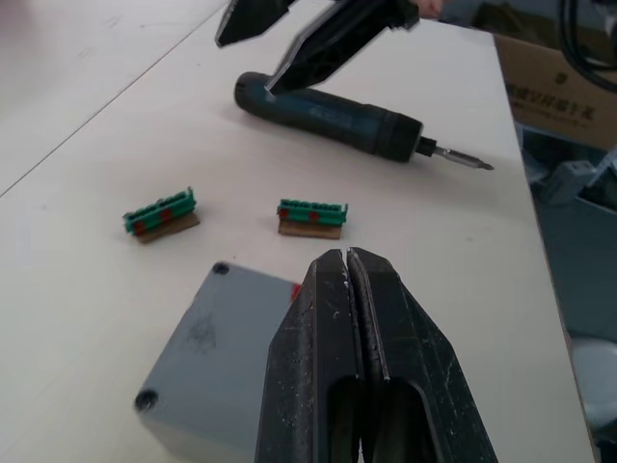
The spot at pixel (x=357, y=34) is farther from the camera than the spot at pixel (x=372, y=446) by 0.140 m.
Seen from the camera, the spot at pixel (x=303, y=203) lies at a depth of 0.263 m.
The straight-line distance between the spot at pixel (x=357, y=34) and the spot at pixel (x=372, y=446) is 0.200 m.
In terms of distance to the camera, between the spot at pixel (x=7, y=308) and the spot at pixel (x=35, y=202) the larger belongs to the spot at pixel (x=35, y=202).
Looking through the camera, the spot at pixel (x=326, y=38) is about 0.200 m away.
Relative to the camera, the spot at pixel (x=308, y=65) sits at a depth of 0.207 m.
